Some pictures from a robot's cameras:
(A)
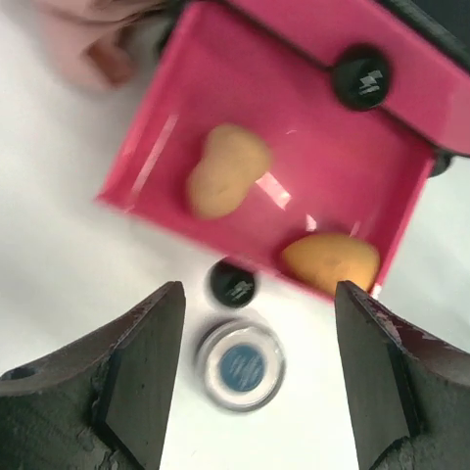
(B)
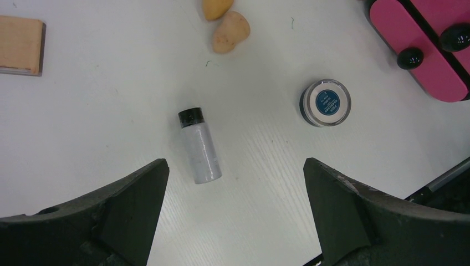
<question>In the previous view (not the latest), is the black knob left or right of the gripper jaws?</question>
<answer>right</answer>
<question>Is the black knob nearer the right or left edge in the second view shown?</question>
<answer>right</answer>
